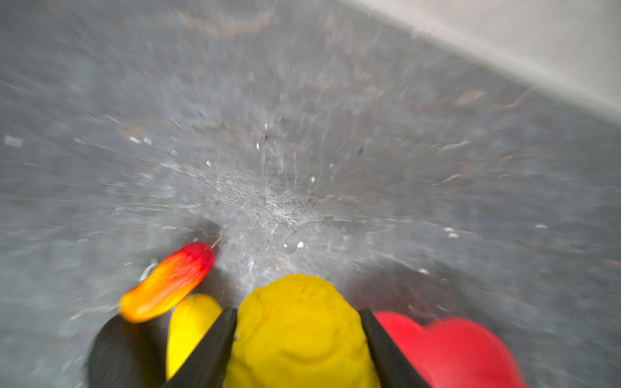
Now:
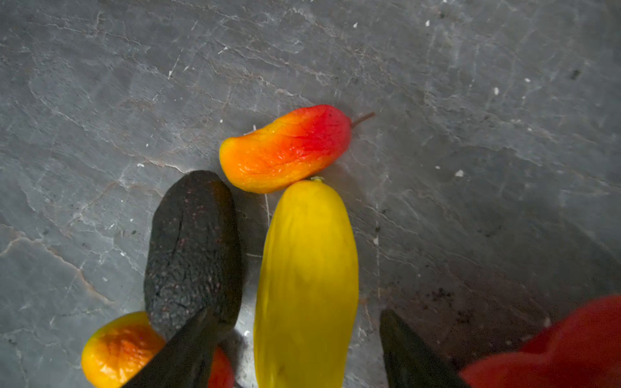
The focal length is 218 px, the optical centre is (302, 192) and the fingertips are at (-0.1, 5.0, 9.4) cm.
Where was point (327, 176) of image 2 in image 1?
[209, 281]
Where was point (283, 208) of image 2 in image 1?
[171, 328]
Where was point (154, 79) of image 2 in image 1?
[71, 249]
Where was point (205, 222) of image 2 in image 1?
[119, 358]
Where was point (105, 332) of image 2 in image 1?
out of view
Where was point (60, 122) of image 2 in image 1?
[7, 305]
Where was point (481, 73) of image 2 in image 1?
[300, 170]
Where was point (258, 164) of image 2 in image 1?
[148, 304]
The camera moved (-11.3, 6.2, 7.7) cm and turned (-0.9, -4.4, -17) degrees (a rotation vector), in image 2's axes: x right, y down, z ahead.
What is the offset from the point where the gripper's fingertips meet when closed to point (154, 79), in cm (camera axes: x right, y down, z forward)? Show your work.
Match in image 1: (71, 249)
Lens distortion: small, but non-square pixels can throw off triangulation
Estimated depth ~ 16.4 cm
Right of the camera ~ -11.1 cm
Down from the camera ~ -8.0 cm
Offset = (right, down, depth) - fingertips = (-11.1, -8.0, 16.4) - (-0.1, 5.0, 9.4) = (-11.0, -13.0, 7.0) cm
If I closed now, would that point be between the fingertips? no
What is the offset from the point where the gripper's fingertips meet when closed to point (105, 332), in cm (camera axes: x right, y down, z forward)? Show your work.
Match in image 1: out of view, so can't triangulate
Estimated depth ~ 11.6 cm
Right of the camera ~ -10.5 cm
Down from the camera ~ 7.0 cm
Offset = (right, down, depth) - fingertips = (-10.5, 7.0, 11.6) - (-0.1, 5.0, 9.4) = (-10.4, 2.0, 2.2) cm
If I closed now, would that point be between the fingertips? no
